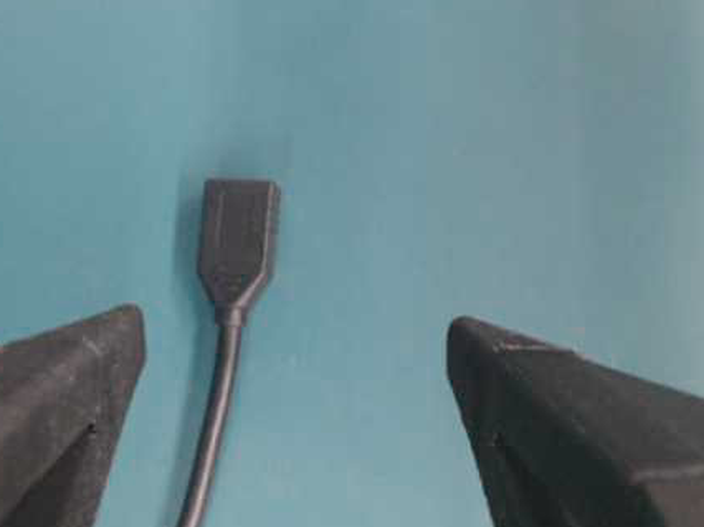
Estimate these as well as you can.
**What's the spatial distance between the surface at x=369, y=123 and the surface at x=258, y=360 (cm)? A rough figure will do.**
6

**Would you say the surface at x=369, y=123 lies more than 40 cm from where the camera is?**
No.

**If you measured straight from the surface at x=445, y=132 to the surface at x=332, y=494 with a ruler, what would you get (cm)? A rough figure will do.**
9

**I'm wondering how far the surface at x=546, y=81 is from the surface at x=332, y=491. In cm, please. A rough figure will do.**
11

